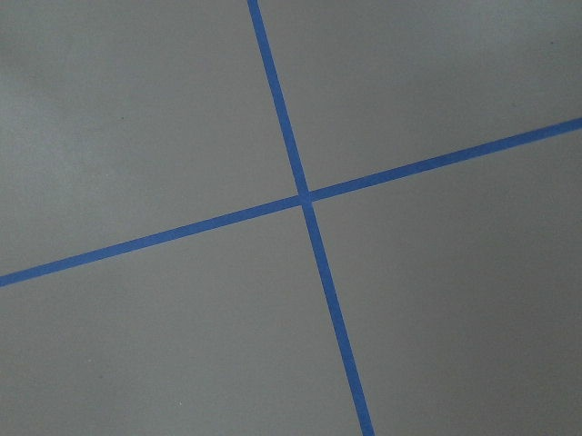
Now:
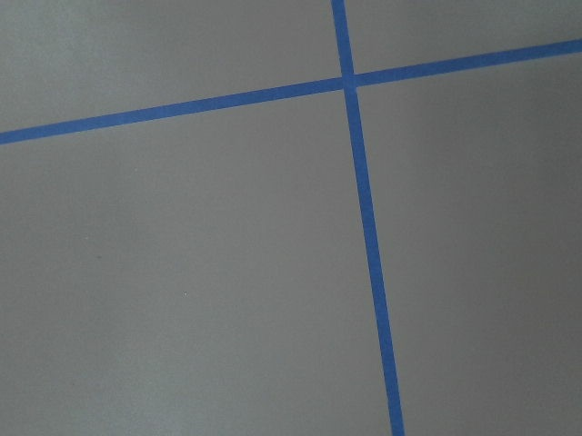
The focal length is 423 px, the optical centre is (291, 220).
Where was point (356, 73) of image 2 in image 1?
[310, 190]
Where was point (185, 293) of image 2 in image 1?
[179, 403]
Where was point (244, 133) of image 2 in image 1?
[220, 251]
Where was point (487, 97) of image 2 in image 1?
[425, 198]
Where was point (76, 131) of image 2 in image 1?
[76, 265]
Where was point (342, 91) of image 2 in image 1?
[300, 206]
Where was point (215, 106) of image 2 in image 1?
[194, 231]
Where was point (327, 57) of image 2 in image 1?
[284, 180]
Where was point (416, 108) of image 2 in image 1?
[365, 214]
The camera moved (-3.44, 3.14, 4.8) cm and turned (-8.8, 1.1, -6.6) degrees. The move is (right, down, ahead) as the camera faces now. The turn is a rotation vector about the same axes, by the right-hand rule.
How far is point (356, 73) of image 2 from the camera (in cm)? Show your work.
In image 1: (310, 190)
Lens distortion: small
Without the rotation = (310, 190) rotated by (8.8, -1.1, 6.6) degrees = (309, 126)
Parallax in y = 126 − 73 = 53 px
Pixels from centre = 126 − 220 = -94 px
Depth = (focal length × move down − pixels from centre × move ahead) ÷ parallax = (423 × 3.14 − (-94) × 4.8) ÷ 53 = (1328.22 − (-451.2)) ÷ 53 = 1779.42 ÷ 53 = 33.6 cm
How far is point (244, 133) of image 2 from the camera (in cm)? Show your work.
In image 1: (220, 251)
Lens distortion: small
Without the rotation = (220, 251) rotated by (8.8, -1.1, 6.6) degrees = (212, 177)
Parallax in y = 177 − 133 = 44 px
Pixels from centre = 177 − 220 = -43 px
Depth = (focal length × move down − pixels from centre × move ahead) ÷ parallax = (423 × 3.14 − (-43) × 4.8) ÷ 44 = (1328.22 − (-206.4)) ÷ 44 = 1534.62 ÷ 44 = 34.9 cm
